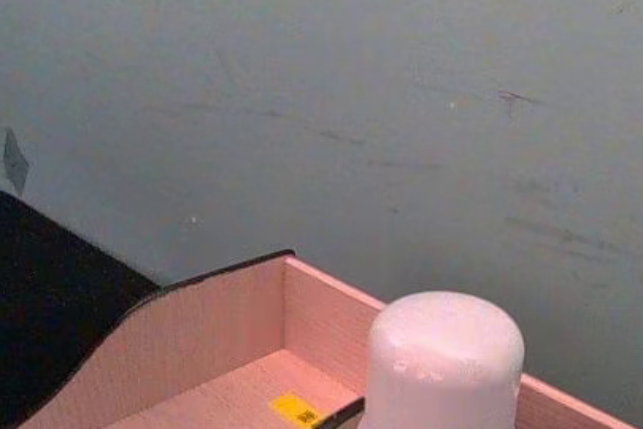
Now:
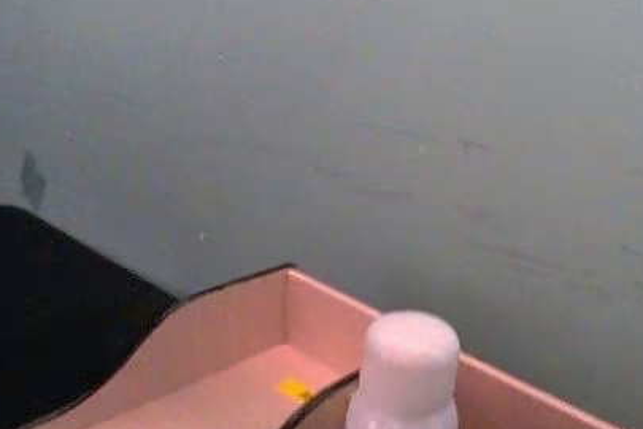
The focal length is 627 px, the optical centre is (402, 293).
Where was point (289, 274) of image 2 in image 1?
[287, 262]
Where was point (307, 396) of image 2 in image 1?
[311, 420]
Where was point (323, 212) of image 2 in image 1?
[330, 188]
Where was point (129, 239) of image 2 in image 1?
[116, 224]
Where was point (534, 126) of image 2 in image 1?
[600, 69]
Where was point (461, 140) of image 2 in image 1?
[502, 93]
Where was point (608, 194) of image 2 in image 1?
out of view
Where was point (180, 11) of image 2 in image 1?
out of view
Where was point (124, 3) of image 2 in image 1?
out of view
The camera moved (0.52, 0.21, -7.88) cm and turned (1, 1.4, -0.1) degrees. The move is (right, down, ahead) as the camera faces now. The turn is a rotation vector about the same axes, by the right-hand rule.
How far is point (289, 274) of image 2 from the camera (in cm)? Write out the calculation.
In image 1: (287, 262)
Lens distortion: small
With the camera's turn undone = (287, 262) rotated by (-1, -1.4, 0.1) degrees = (271, 273)
Shift in x = 271 - 289 = -18 px
Pixels from centre = 271 - 402 = -131 px
Depth = (focal length * move right - pixels from centre * move ahead) / shift = (627 * 0.52 - (-131) * (-7.88)) / (-18) = (326.04 - 1032.28) / (-18) = -706.24 / (-18) = 39.2 cm
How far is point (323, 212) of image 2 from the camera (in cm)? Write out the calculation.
In image 1: (330, 188)
Lens distortion: small
With the camera's turn undone = (330, 188) rotated by (-1, -1.4, 0.1) degrees = (315, 199)
Shift in y = 199 - 212 = -13 px
Pixels from centre = 199 - 293 = -94 px
Depth = (focal length * move down - pixels from centre * move ahead) / shift = (627 * 0.21 - (-94) * (-7.88)) / (-13) = (131.67 - 740.72) / (-13) = -609.05 / (-13) = 46.8 cm
